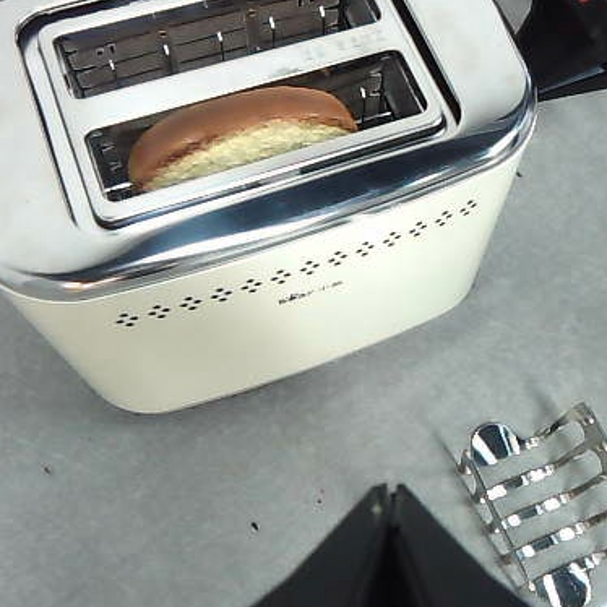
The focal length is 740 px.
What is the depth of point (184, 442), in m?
0.44
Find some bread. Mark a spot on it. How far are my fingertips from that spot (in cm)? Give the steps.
Where the fingertips would meet: pixel (388, 508), depth ~ 13.3 cm
Bread: pixel (242, 129), depth ~ 30.5 cm
Ahead = object depth - fingertip depth = 30.5 - 13.3 = 17.2 cm
Right of the fingertips ~ -6.0 cm
Down from the fingertips ~ -12.2 cm
Straight-line distance = sqrt(ahead**2 + right**2 + down**2) = sqrt(17.2**2 + (-6.0)**2 + (-12.2)**2) = 21.9 cm
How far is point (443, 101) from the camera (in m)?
0.32
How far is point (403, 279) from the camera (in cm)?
38.2
